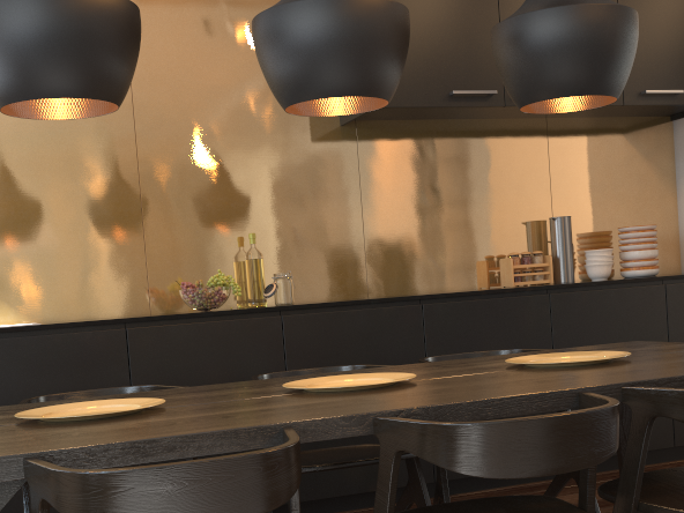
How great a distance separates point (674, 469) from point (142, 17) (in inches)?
128

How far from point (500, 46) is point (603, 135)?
2840 millimetres

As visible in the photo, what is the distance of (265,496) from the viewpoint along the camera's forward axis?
173 centimetres

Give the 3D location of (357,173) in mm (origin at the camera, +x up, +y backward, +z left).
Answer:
(402, -5074, -77)

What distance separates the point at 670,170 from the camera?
5693mm

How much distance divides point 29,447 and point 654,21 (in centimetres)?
413

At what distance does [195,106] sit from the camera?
483 cm

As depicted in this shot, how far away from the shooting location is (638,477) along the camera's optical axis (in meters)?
2.26

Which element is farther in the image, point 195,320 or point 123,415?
point 195,320

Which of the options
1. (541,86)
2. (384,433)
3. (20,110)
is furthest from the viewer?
(541,86)

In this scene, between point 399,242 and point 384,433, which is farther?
point 399,242

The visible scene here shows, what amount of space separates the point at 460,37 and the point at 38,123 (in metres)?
1.93

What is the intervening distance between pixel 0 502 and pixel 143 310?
280cm

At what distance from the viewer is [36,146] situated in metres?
4.58

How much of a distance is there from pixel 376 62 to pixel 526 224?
116 inches

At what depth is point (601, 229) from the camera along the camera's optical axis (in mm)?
5523

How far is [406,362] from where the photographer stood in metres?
4.35

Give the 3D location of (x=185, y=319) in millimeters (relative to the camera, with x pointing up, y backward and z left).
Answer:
(-252, -4062, 622)

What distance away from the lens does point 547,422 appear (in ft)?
6.23

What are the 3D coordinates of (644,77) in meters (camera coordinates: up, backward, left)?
(0.87, -5.09, -1.48)

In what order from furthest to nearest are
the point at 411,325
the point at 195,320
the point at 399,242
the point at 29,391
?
the point at 399,242
the point at 411,325
the point at 195,320
the point at 29,391

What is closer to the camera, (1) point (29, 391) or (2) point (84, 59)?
(2) point (84, 59)

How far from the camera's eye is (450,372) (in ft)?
9.43
